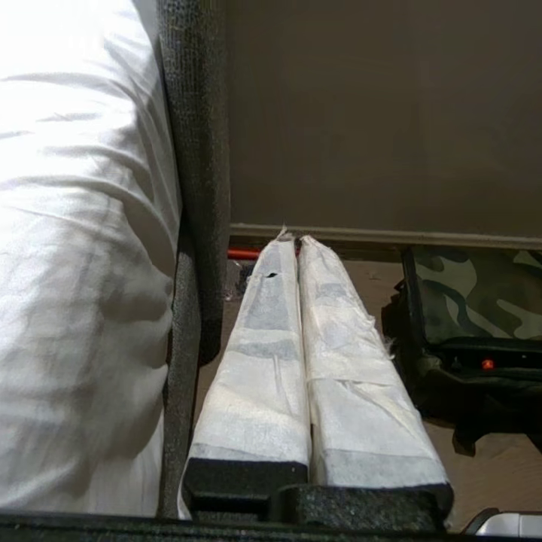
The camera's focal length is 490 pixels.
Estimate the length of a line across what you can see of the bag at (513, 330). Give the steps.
Real span ≈ 28.9 cm
Endpoints: (505, 431), (520, 249)
Apparent span = √((520 - 505)² + (431 - 249)²) = 183 px
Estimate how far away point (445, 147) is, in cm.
81.3
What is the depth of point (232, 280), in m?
0.97
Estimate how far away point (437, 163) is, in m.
0.84
